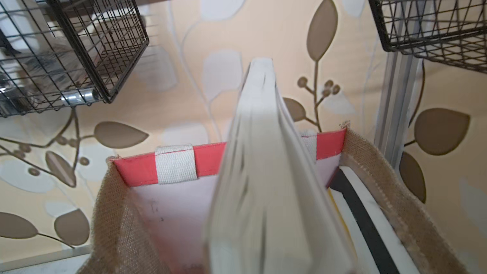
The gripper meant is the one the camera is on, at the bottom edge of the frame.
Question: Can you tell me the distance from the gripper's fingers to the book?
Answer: approx. 0.8 inches

